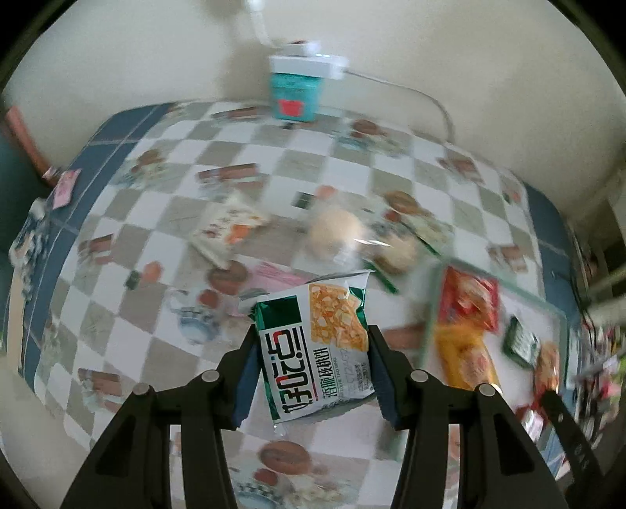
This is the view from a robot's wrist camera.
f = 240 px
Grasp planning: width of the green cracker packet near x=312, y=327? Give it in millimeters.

48 mm.

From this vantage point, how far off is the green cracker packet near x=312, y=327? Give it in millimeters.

101 mm.

